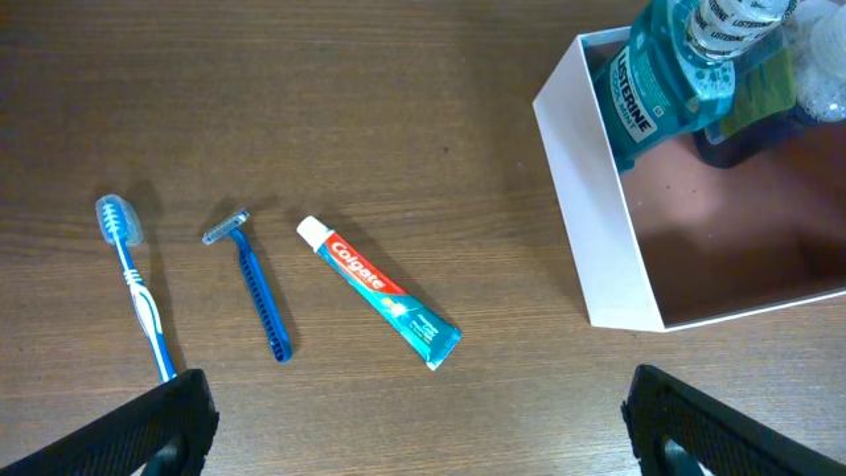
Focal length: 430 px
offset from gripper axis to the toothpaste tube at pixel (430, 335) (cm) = right 0.5, down 12.9
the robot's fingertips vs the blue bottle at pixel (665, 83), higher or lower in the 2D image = lower
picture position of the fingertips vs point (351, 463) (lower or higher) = higher
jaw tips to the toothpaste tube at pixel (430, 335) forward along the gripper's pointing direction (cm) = 18.1
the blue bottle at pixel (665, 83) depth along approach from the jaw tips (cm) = 17.7
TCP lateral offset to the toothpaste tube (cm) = right 0.5
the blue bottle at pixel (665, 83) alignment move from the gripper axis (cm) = right 13.3, up 4.6
